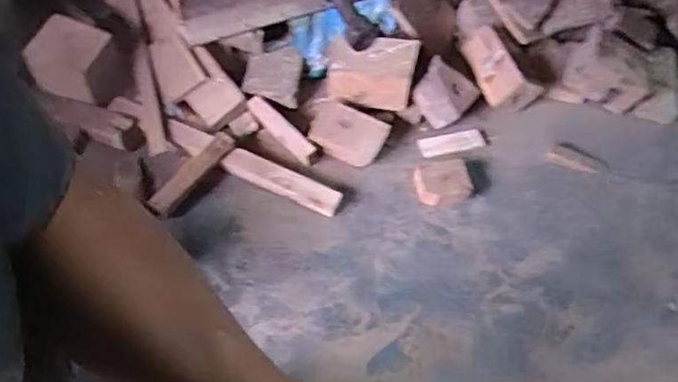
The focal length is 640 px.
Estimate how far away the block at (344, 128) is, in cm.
164.3
